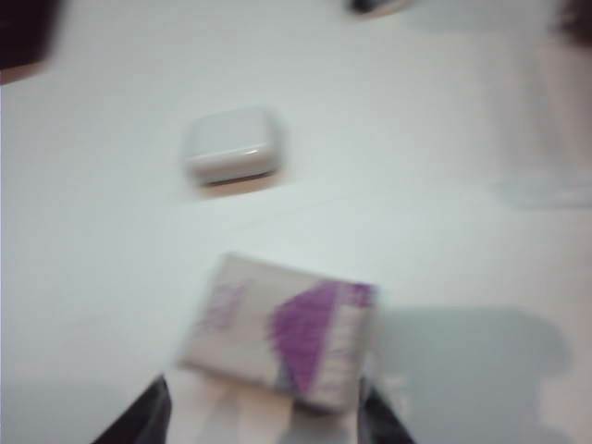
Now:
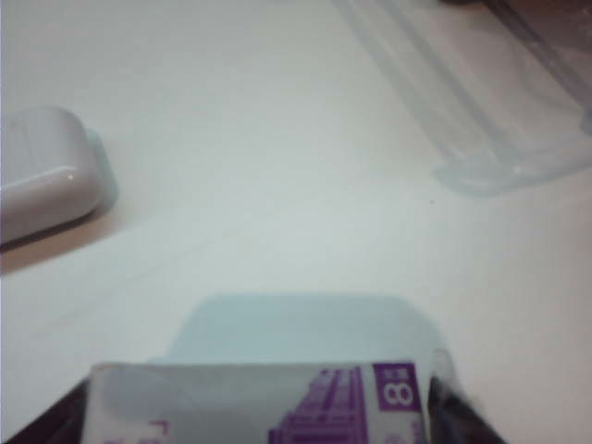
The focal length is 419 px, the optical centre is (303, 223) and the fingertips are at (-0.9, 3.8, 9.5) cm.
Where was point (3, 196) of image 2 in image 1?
[222, 157]
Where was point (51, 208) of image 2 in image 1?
[247, 167]
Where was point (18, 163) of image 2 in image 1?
[234, 139]
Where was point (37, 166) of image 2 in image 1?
[243, 143]
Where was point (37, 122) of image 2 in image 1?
[247, 116]
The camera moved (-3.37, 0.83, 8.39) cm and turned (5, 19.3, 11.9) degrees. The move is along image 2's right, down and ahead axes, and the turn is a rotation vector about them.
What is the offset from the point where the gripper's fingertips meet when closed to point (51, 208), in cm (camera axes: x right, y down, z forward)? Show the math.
In image 1: (247, 167)
Lens distortion: small
Without the rotation = (247, 167) rotated by (-5, -19.3, -11.9) degrees = (84, 230)
Parallax in x = 84 - 51 = 33 px
Pixels from centre = 84 - 303 = -219 px
Depth = (focal length * move right - pixels from centre * move ahead) / parallax = (419 * (-3.37) - (-219) * 8.39) / 33 = (-1412.03 - (-1837.41)) / 33 = 425.38 / 33 = 12.9 cm
Right of the camera = (x - centre x) * depth / focal length = (51 - 303) * 12.9 / 419 = -7.8 cm
Down from the camera = (y - centre y) * depth / focal length = (208 - 223) * 12.9 / 419 = -0.5 cm
Offset = (right, down, depth) - fingertips = (-7.8, -0.5, 12.9) - (-0.9, 3.8, 9.5) = (-6.9, -4.3, 3.4) cm
Is that point where the fingertips would close? no
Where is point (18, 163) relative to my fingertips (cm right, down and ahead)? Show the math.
In image 1: (234, 139)
Lens distortion: small
Without the rotation = (234, 139) rotated by (-5, -19.3, -11.9) degrees = (62, 202)
Parallax in x = 62 - 18 = 44 px
Pixels from centre = 62 - 303 = -241 px
Depth = (focal length * move right - pixels from centre * move ahead) / parallax = (419 * (-3.37) - (-241) * 8.39) / 44 = (-1412.03 - (-2021.99)) / 44 = 609.96 / 44 = 13.9 cm
Right of the camera = (x - centre x) * depth / focal length = (18 - 303) * 13.9 / 419 = -9.5 cm
Down from the camera = (y - centre y) * depth / focal length = (163 - 223) * 13.9 / 419 = -2.0 cm
Offset = (right, down, depth) - fingertips = (-9.5, -2.0, 13.9) - (-0.9, 3.8, 9.5) = (-8.6, -5.8, 4.4) cm
Is that point where the fingertips would close? no
